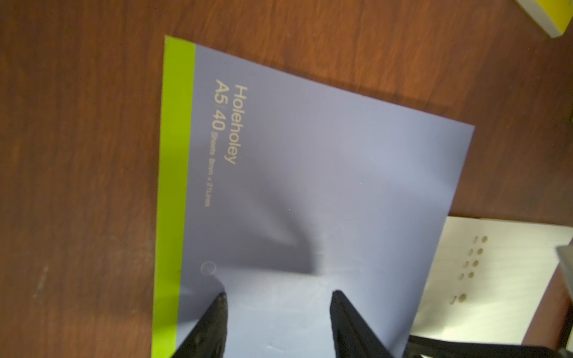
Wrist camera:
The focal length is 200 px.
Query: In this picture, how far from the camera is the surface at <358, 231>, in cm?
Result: 11.6 centimeters
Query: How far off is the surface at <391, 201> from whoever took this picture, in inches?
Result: 4.7 inches
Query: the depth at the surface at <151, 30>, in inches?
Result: 2.7 inches
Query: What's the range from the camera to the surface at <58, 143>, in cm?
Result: 6.9 centimeters
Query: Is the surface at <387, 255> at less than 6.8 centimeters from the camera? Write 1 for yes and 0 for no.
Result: 0
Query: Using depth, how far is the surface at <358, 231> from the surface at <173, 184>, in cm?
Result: 9.8 centimeters
